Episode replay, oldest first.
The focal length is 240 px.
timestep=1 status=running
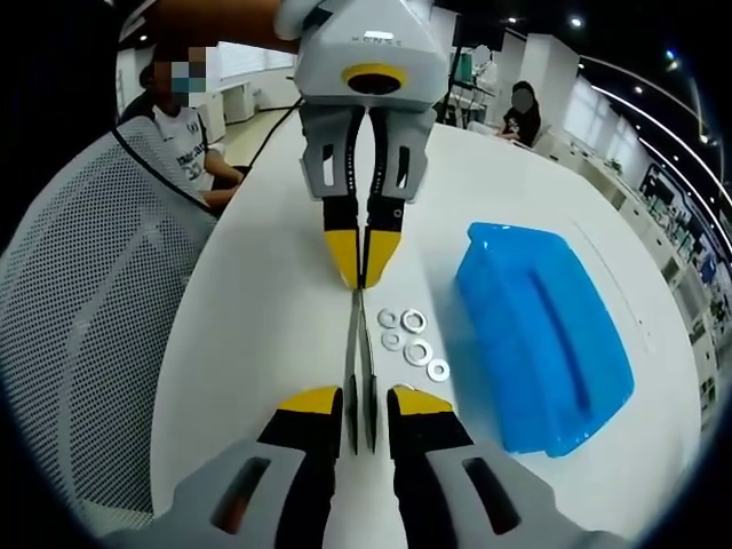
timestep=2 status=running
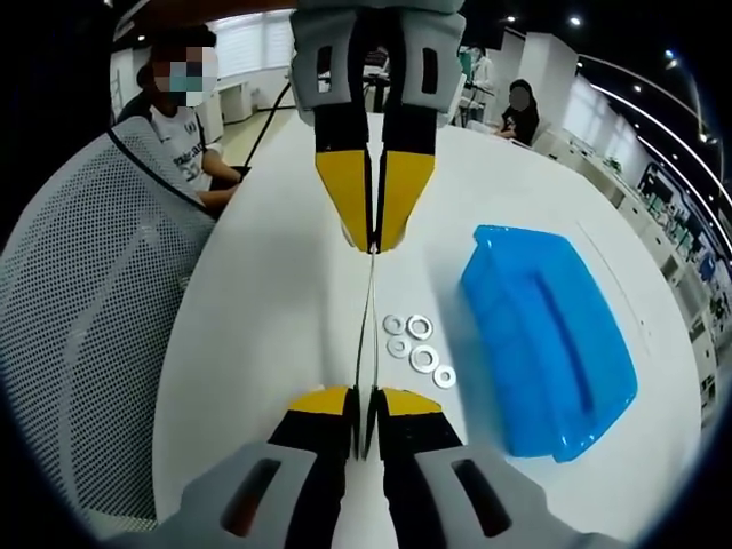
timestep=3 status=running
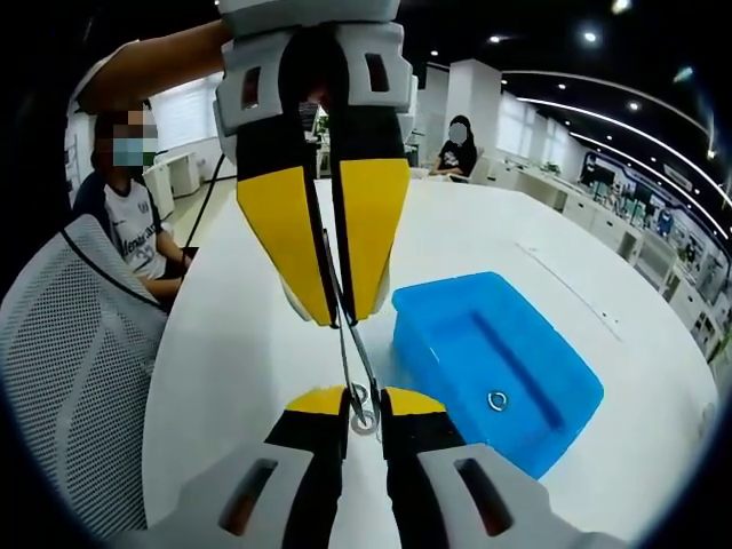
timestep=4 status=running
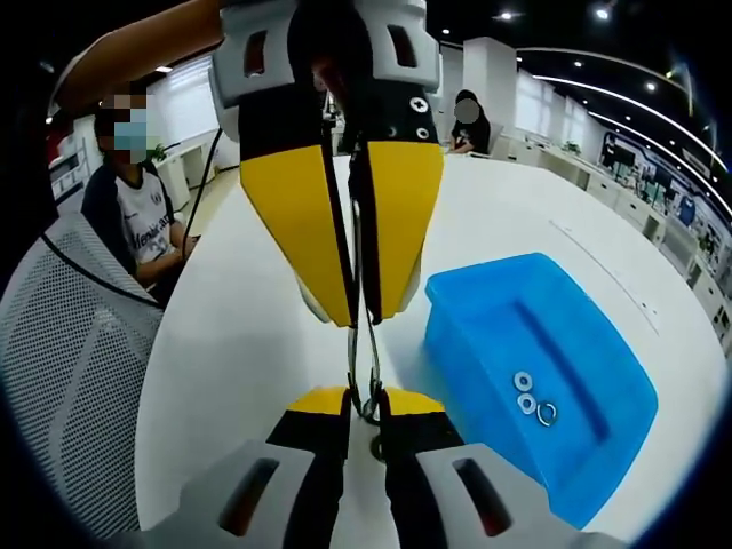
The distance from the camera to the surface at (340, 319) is 6 centimeters.
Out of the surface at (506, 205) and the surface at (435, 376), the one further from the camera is the surface at (506, 205).
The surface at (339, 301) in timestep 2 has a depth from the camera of 17 centimeters.
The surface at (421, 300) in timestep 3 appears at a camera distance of 20 centimeters.
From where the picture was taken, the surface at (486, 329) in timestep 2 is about 16 centimeters away.
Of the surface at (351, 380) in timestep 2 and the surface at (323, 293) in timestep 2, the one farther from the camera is the surface at (323, 293) in timestep 2.
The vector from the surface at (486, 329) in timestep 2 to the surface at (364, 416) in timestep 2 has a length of 10 centimeters.
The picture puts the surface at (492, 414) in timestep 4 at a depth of 9 centimeters.
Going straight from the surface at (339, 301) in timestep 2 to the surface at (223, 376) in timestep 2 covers 10 centimeters.
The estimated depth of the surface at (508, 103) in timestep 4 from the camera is 287 centimeters.
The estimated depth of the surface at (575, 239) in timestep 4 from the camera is 29 centimeters.
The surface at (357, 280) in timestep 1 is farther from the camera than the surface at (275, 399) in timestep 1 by 5 centimeters.
